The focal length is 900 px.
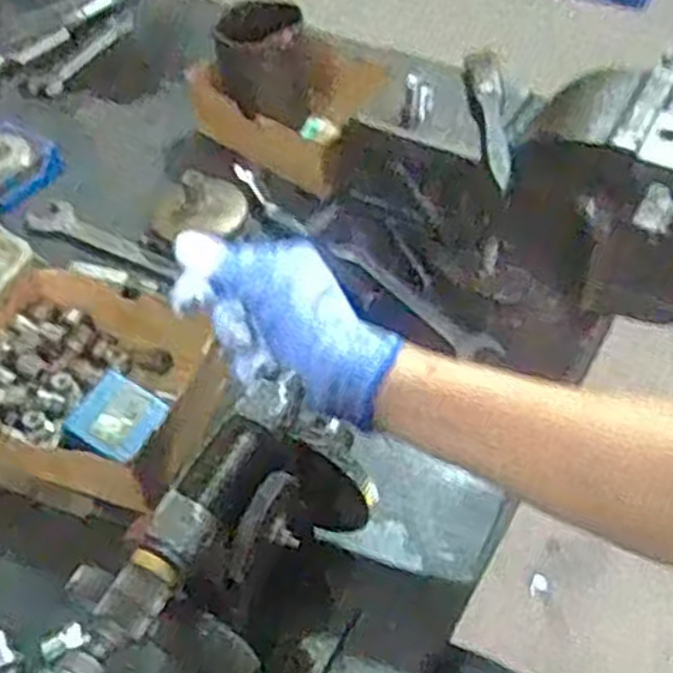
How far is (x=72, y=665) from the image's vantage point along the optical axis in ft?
1.03

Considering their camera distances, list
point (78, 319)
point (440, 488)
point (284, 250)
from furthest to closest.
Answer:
point (78, 319)
point (440, 488)
point (284, 250)

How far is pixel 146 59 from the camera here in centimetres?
92.0

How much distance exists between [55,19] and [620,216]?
649 mm

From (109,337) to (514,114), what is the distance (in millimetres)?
323

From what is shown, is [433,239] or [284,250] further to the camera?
[433,239]

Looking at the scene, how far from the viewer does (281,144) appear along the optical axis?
743mm

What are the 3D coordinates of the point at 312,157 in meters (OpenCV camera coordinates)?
(-0.019, -0.145, 0.733)

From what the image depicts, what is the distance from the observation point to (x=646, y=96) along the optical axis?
0.59 metres

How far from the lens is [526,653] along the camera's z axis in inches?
43.83

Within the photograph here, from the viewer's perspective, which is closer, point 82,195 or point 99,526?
point 99,526

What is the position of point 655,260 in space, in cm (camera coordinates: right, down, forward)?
(21.6, -5.1, 61.1)

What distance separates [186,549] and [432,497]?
9.54 inches

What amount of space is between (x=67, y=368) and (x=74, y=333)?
0.03 meters

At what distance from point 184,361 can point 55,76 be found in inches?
16.00

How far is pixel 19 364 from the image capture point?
23.50 inches

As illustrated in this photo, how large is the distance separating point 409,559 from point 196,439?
15.4cm

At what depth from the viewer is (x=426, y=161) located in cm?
63.4

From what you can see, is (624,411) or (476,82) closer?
(624,411)

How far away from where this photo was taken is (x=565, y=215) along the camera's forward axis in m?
0.61

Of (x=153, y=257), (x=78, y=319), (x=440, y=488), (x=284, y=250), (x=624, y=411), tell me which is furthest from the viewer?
(x=153, y=257)

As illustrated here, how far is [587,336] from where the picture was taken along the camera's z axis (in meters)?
0.66

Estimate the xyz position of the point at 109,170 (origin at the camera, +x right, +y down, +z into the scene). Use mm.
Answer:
(-197, -144, 785)
